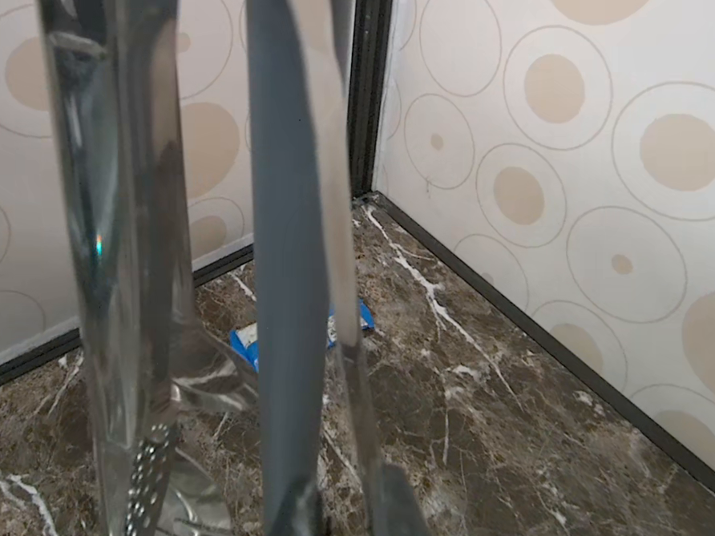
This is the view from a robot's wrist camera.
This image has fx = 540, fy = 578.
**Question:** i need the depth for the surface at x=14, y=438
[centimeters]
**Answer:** 43.0

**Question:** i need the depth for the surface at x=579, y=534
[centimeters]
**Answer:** 42.8

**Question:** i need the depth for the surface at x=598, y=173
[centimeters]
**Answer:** 46.6

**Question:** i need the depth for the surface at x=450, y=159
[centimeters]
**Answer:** 59.2

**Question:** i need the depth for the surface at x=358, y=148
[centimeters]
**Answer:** 66.6

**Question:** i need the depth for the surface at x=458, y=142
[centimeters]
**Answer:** 57.2

